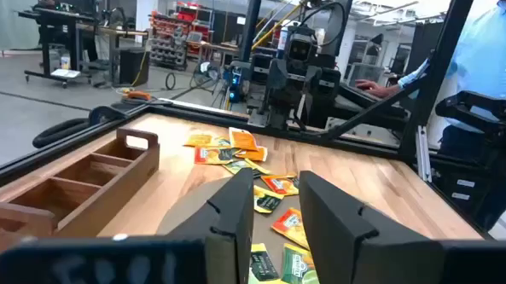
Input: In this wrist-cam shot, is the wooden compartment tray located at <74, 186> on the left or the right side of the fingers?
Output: Left.
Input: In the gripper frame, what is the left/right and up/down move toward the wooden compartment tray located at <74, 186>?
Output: Left: 8.4 inches, down: 4.1 inches.
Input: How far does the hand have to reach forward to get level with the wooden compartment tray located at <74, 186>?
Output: 6.7 inches.
